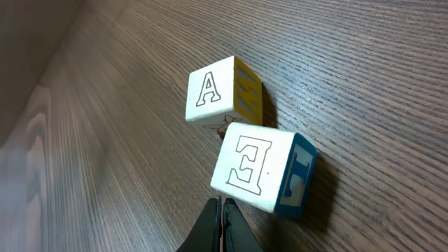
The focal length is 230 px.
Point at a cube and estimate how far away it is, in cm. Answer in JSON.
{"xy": [267, 158], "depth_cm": 8.4}
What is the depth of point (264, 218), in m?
0.109
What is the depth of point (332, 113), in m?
0.104
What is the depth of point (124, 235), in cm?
16.8
